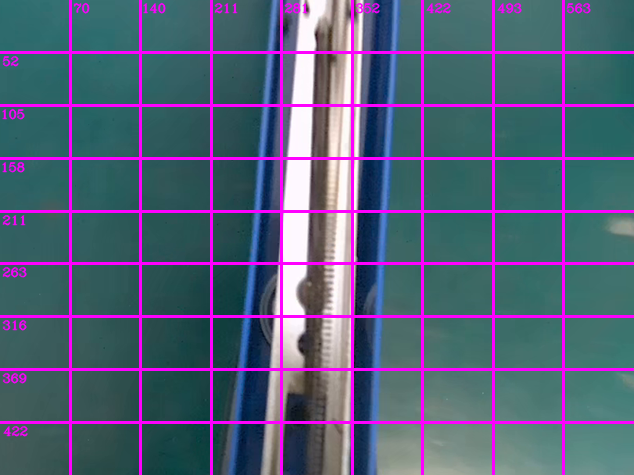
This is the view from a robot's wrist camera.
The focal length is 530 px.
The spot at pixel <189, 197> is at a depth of 13 cm.
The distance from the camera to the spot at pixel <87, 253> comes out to 12 cm.
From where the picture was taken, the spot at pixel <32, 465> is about 12 cm away.
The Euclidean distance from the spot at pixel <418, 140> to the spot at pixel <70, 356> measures 10 cm.
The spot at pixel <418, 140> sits 14 cm from the camera.
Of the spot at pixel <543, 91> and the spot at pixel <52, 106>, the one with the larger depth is the spot at pixel <543, 91>.
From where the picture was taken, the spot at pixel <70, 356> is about 12 cm away.
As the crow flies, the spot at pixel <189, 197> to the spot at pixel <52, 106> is 4 cm.
